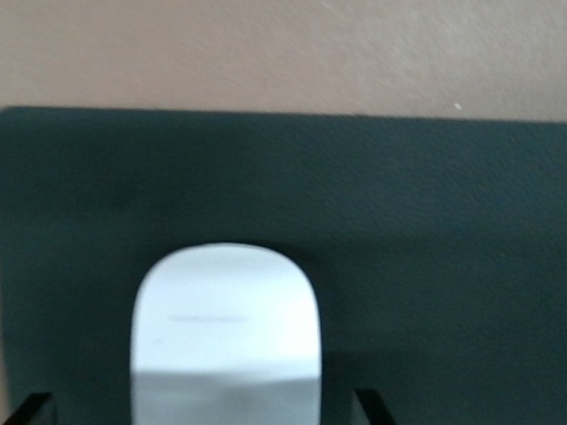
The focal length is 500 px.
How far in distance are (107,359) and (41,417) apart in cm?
3.7

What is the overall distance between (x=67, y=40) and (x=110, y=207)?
5.3 cm

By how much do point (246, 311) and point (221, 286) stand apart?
0.011 m

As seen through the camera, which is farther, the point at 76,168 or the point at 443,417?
the point at 443,417

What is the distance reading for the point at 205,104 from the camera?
0.153 meters

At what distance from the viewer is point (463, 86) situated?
6.19 inches

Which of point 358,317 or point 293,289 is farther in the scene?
point 358,317

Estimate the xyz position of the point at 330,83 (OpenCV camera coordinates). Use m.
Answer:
(0.014, -0.040, 0.154)

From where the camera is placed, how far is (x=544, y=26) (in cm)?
15.5

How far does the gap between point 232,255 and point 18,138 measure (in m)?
0.077

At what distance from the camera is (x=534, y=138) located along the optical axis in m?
0.162

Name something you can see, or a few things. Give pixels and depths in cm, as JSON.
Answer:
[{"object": "white mouse", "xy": [224, 335], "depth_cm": 15.0}]

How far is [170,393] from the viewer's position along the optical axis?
152 millimetres

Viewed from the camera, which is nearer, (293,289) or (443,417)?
(293,289)

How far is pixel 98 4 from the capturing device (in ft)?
0.472

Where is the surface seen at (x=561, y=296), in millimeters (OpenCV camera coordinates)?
(92, 28, 175)

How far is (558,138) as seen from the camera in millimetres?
163

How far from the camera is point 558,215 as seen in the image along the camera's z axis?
0.552 feet
